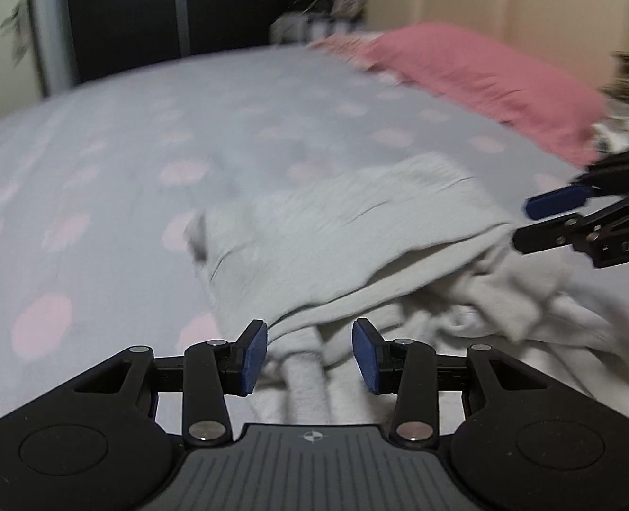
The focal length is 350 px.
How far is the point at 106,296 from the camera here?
0.277 m

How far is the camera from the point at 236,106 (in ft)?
2.245

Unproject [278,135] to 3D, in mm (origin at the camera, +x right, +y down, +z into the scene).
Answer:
(-59, -195, 548)

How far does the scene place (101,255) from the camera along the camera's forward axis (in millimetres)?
318

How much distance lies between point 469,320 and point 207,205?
302mm

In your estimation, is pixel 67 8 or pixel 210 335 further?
pixel 67 8

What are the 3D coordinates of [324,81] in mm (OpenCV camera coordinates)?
(26, -447, 833)

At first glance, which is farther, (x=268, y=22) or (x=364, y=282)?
(x=268, y=22)

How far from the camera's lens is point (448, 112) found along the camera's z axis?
0.662 m

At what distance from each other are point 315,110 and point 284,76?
1.072 feet

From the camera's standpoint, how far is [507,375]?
0.083 meters

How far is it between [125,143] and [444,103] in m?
0.673

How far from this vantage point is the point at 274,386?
19.7 cm

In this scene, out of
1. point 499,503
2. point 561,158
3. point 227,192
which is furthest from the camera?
point 561,158

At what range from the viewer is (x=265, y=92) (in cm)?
76.1

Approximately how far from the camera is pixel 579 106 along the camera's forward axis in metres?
0.549

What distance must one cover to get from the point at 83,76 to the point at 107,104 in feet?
4.973
